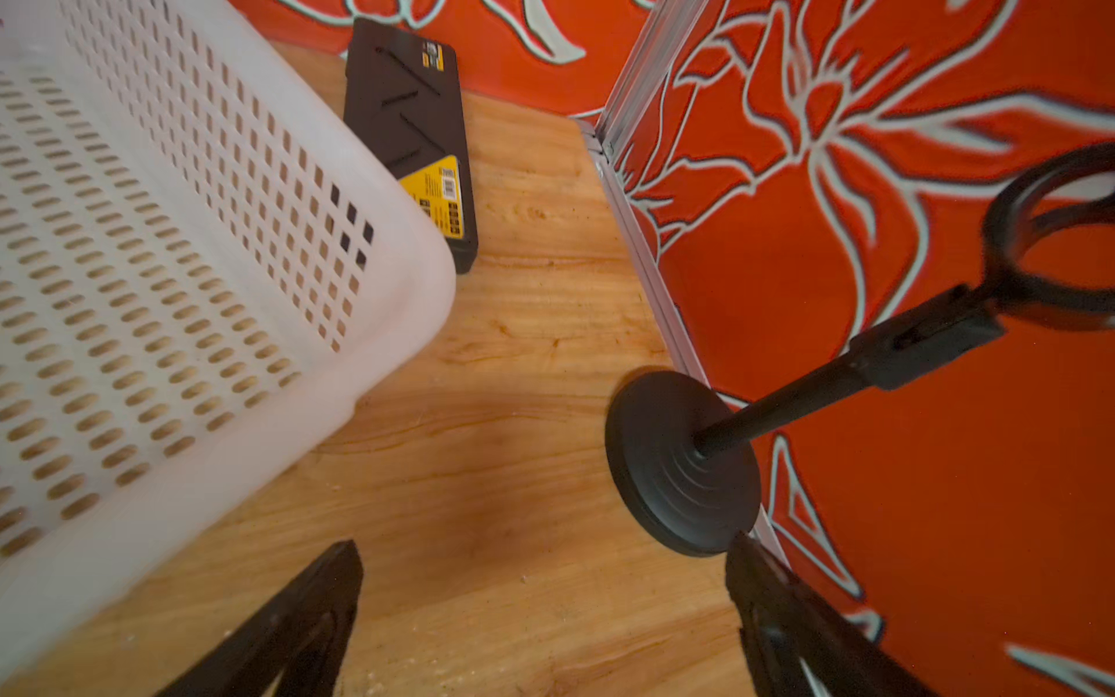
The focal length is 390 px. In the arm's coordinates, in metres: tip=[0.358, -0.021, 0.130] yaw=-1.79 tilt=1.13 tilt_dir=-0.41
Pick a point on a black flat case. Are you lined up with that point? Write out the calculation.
Black flat case: pixel (409, 122)
Going straight down, the gripper lands at: (457, 600)
Offset right in the image ≈ -0.084 m
Offset up in the image ≈ 0.285 m
Image right, in the arm's axes = (cos(yaw), sin(yaw)) = (cos(-1.79), sin(-1.79)) = (-0.217, -0.976)
Image up, in the arm's axes = (-sin(yaw), cos(yaw)) = (0.976, -0.217)
Move = offset right × image right + offset up × image up = -0.084 × (-0.217, -0.976) + 0.285 × (0.976, -0.217) = (0.296, 0.020) m
New position = tip + move = (0.358, -0.021) + (0.296, 0.020) = (0.654, -0.001) m
Length of the move = √(0.296² + 0.020²) = 0.297 m
Lined up (within 0.02 m)? 0.297 ≥ 0.02, so no
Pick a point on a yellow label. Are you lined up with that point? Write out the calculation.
Yellow label: pixel (438, 199)
Going straight down, the gripper lands at: (457, 600)
Offset right in the image ≈ -0.050 m
Offset up in the image ≈ 0.215 m
Image right, in the arm's axes = (cos(yaw), sin(yaw)) = (cos(-1.79), sin(-1.79)) = (-0.217, -0.976)
Image up, in the arm's axes = (-sin(yaw), cos(yaw)) = (0.976, -0.217)
Move = offset right × image right + offset up × image up = -0.050 × (-0.217, -0.976) + 0.215 × (0.976, -0.217) = (0.221, 0.002) m
New position = tip + move = (0.358, -0.021) + (0.221, 0.002) = (0.579, -0.019) m
Length of the move = √(0.221² + 0.002²) = 0.221 m
Lined up (within 0.02 m)? 0.221 ≥ 0.02, so no
